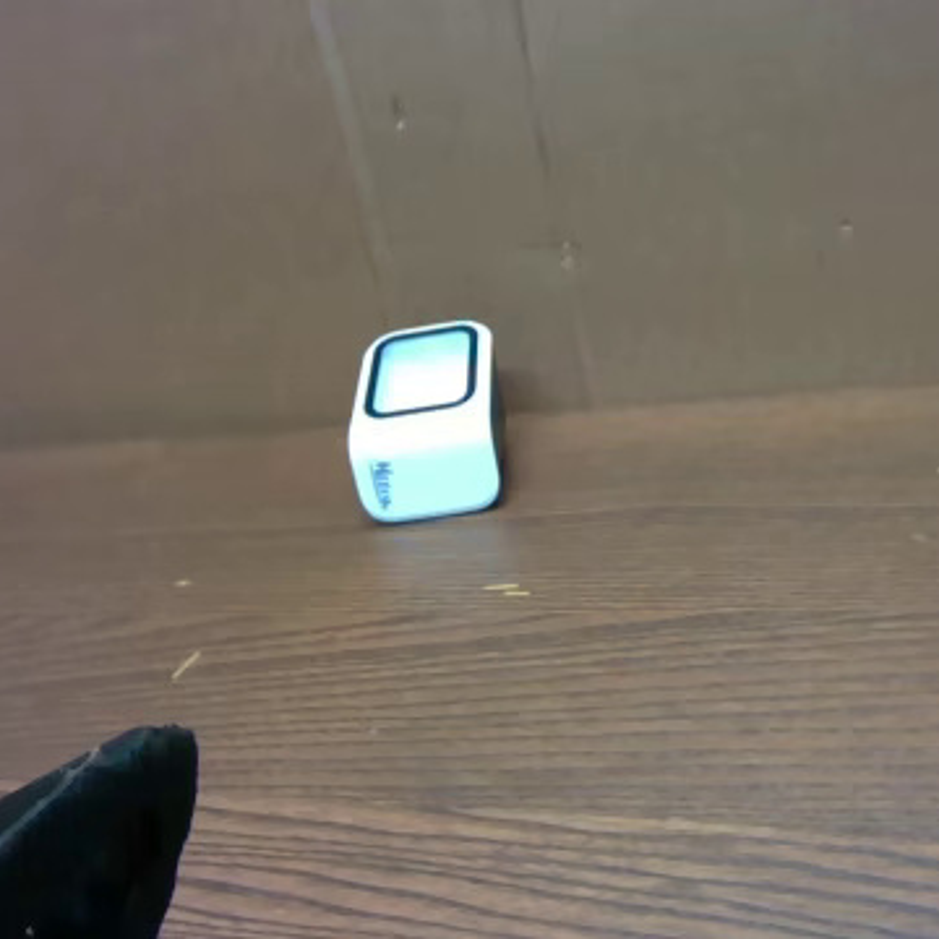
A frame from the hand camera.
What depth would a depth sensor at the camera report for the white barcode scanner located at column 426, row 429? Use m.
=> 0.517
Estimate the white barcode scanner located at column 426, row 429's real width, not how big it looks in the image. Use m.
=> 0.094
